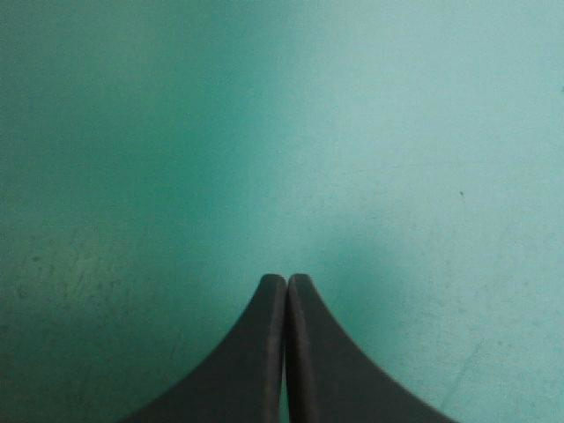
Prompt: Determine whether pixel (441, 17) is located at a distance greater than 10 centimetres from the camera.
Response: yes

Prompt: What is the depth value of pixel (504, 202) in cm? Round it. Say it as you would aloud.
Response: twenty-six centimetres

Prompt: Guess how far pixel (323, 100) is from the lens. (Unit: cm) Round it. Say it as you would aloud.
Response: twenty-nine centimetres

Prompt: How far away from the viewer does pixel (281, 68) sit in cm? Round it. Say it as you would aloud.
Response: thirty centimetres

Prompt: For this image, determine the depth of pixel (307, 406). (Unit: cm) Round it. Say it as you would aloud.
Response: six centimetres

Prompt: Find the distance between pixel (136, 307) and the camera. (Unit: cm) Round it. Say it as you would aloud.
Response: twenty-nine centimetres

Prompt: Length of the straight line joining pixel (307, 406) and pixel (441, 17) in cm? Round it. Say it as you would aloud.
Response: twenty-eight centimetres

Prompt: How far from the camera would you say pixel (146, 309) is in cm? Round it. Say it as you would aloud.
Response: twenty-nine centimetres

